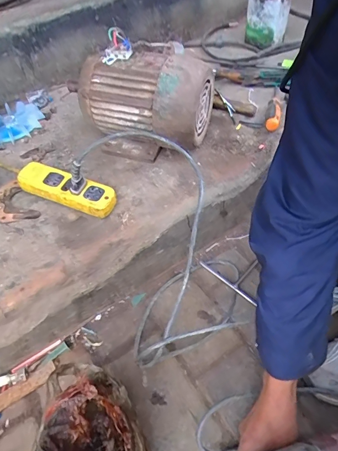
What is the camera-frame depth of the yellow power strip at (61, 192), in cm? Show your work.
Edge pixels: (18, 172), (114, 206)
Actual size parallel to the image plane: about 19.0 cm
Size in pixels = sqrt((114 - 18)^2 + (206 - 172)^2) = 102 px
Focal length: about 340 px
Depth = focal length * actual size / size in pixels = 340 * 19.0 / 102 = 63.3 cm
